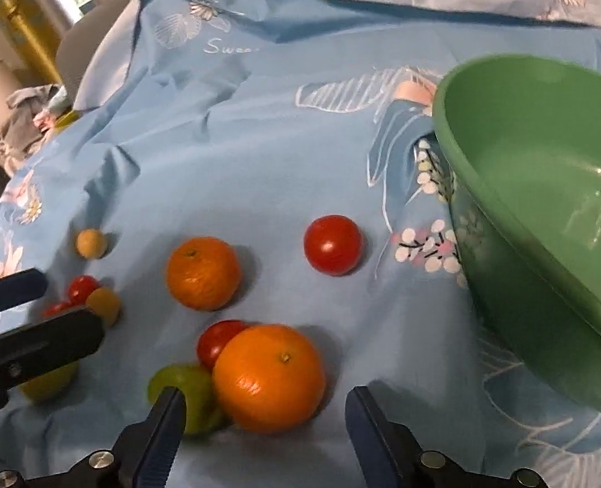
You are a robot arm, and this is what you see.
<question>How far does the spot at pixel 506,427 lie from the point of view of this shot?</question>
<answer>11.1cm.</answer>
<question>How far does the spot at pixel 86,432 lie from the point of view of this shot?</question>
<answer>13.2cm.</answer>
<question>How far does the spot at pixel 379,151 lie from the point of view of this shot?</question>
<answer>22.4cm.</answer>
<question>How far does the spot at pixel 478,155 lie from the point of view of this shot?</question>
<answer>17.5cm.</answer>
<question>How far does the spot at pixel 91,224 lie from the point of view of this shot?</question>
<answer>26.6cm.</answer>
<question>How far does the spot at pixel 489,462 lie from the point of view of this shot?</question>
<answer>10.3cm.</answer>
